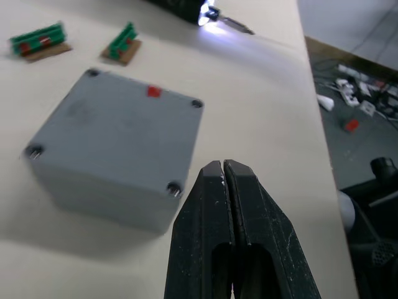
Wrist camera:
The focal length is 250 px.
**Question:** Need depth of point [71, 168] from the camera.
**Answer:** The camera is separated from point [71, 168] by 10.3 cm.

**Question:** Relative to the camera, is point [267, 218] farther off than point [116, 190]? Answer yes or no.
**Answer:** No

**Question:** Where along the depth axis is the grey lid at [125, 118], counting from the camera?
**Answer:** Looking through the camera, the grey lid at [125, 118] is about 12.6 cm away.

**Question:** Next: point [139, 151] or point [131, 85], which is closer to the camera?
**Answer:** In this photo, of point [139, 151] and point [131, 85], the one closer to the camera is point [139, 151].

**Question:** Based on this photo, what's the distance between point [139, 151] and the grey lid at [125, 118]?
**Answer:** Measured in 3D, the distance from point [139, 151] to the grey lid at [125, 118] is 2.2 cm.

